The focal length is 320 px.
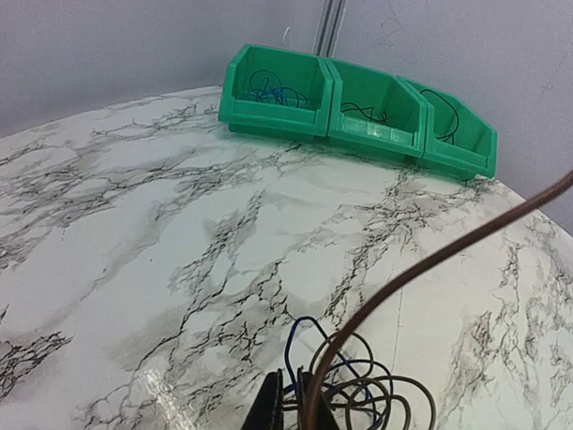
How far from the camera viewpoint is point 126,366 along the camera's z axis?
0.145m

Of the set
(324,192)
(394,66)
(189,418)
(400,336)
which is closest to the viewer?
(189,418)

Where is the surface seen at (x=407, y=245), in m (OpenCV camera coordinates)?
(0.107, 0.027, 0.265)

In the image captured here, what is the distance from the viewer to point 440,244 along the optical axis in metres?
0.275

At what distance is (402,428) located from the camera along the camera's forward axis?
5.63 inches

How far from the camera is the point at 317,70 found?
0.403 m

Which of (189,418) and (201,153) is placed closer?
(189,418)

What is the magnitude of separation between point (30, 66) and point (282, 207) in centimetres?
37.5

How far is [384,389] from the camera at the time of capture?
0.161m

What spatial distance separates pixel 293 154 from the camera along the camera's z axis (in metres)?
0.348

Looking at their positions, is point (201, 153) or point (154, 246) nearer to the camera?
point (154, 246)

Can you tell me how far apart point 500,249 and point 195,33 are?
519 mm

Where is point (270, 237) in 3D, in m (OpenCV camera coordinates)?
(-0.012, 0.017, 0.242)

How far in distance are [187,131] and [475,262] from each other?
1.116 ft

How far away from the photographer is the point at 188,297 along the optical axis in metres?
0.189

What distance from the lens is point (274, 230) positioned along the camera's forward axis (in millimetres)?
249

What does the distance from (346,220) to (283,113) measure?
142 mm

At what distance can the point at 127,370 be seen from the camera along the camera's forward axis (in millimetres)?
143

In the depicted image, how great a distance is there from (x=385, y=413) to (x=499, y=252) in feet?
0.755

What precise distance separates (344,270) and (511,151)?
1.397 ft

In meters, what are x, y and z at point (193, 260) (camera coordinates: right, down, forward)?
(-0.064, 0.032, 0.211)

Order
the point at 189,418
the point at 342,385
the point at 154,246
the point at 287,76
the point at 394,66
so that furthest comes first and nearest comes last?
1. the point at 394,66
2. the point at 287,76
3. the point at 154,246
4. the point at 342,385
5. the point at 189,418

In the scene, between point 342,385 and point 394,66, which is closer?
point 342,385
